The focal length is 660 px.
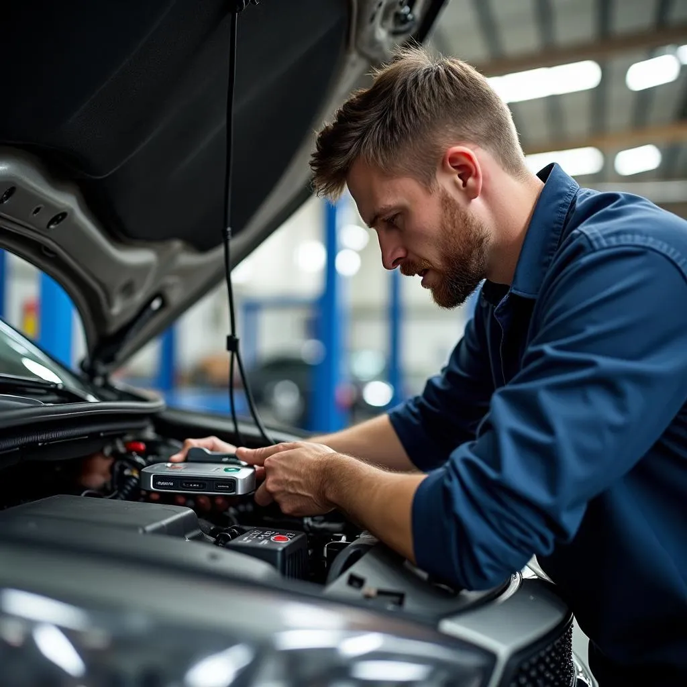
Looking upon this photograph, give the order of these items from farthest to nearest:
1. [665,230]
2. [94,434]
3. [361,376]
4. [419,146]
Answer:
[361,376] > [94,434] > [419,146] > [665,230]

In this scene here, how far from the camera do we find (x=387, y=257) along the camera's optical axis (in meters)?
1.01

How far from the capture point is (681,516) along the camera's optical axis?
2.64 feet

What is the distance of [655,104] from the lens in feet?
24.1

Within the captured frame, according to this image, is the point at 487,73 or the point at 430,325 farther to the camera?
the point at 430,325

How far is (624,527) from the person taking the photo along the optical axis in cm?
79

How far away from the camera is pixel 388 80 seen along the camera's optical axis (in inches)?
39.8

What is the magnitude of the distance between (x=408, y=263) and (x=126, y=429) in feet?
2.11

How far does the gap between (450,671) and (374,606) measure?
0.09m

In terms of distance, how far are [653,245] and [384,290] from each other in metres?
14.5

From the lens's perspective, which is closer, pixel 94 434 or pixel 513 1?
pixel 94 434

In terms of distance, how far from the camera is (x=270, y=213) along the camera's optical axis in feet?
5.39

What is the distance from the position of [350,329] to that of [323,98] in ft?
47.6

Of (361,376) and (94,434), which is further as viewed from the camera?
(361,376)

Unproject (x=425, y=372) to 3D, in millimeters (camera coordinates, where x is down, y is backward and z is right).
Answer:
(627, -14094, 1765)

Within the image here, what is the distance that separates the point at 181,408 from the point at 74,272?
0.49m

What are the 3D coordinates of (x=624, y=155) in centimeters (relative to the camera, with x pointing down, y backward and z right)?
(-248, -865, 370)

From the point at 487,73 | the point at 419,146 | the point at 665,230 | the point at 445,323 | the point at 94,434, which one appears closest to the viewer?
the point at 665,230

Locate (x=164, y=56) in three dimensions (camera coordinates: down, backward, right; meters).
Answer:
(-0.44, -1.01, -0.27)

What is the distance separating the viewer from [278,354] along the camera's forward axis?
1130 cm

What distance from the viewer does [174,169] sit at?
131 centimetres

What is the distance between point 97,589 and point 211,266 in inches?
47.5

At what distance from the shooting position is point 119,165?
3.90 feet
